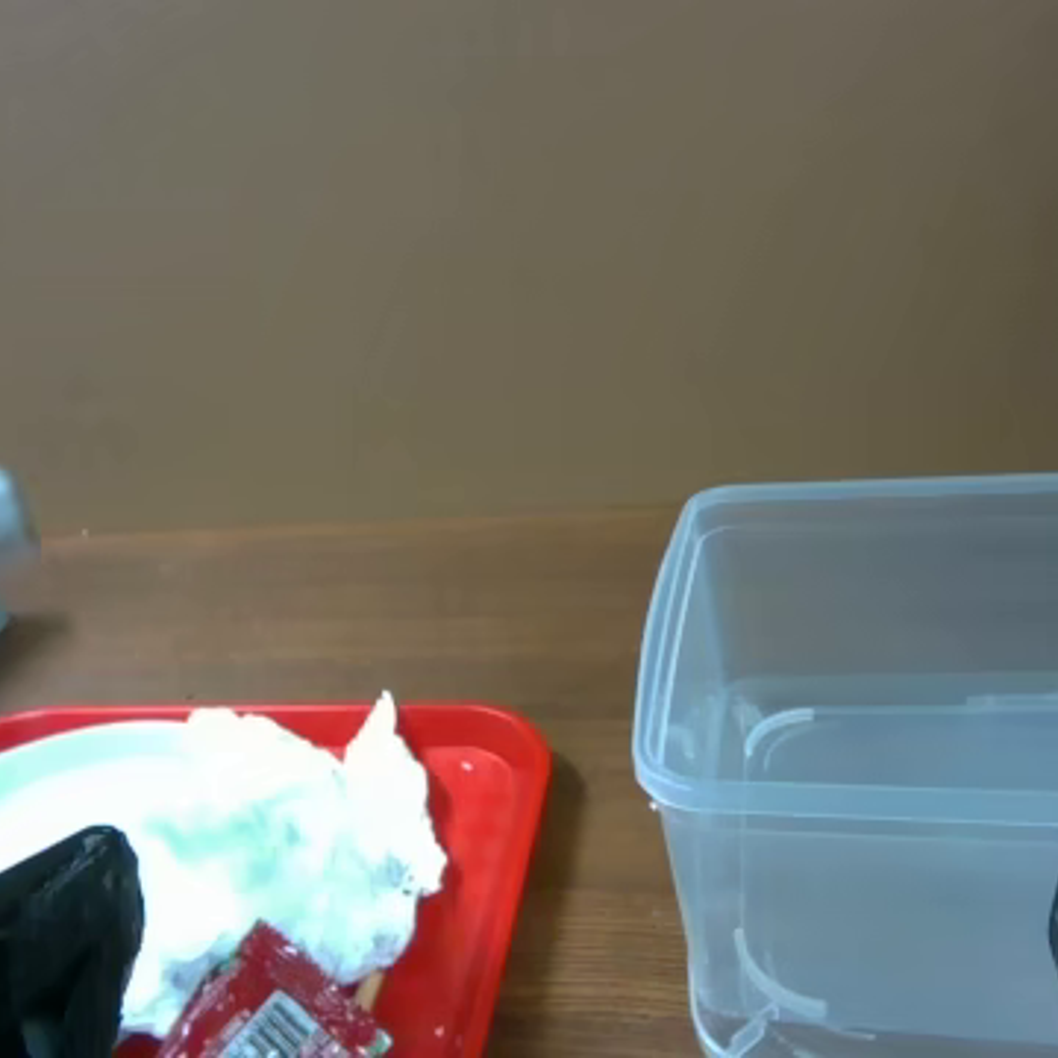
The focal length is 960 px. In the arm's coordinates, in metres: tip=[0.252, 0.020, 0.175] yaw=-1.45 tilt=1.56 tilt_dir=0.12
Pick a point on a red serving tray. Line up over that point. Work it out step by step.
Red serving tray: at (483, 753)
Where the gripper would land: below the picture
Offset right in the picture ≈ -0.068 m
Offset up in the picture ≈ 0.259 m
Picture right, in the arm's axes = (cos(yaw), sin(yaw)) = (cos(-1.45), sin(-1.45)) = (0.121, -0.993)
Picture up, in the arm's axes = (-sin(yaw), cos(yaw)) = (0.993, 0.121)
Move = offset right × picture right + offset up × picture up = -0.068 × (0.121, -0.993) + 0.259 × (0.993, 0.121) = (0.249, 0.099) m
New position = tip + move = (0.252, 0.020) + (0.249, 0.099) = (0.501, 0.119) m
Length of the move = √(0.249² + 0.099²) = 0.268 m
Already lined up (within 0.02 m)? 0.268 ≥ 0.02, so no
